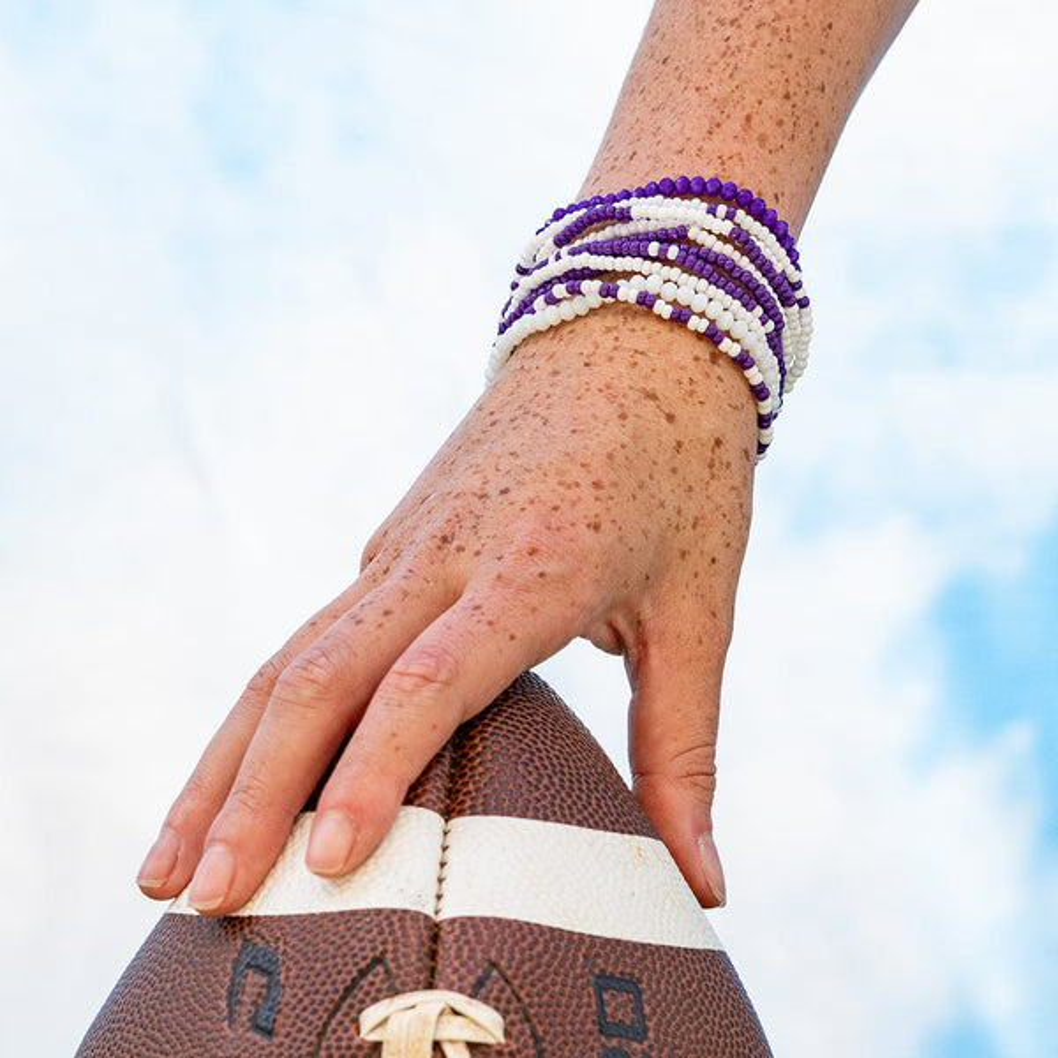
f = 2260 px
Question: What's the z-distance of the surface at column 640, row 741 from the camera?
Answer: 61.3 cm

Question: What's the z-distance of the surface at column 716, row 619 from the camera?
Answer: 62.2 cm

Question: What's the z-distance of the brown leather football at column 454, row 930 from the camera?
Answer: 50.7 cm

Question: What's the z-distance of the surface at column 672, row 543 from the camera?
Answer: 60.9 cm

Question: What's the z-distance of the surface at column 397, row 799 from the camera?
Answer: 52.3 cm

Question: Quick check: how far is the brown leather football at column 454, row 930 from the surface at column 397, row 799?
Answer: 3.4 cm

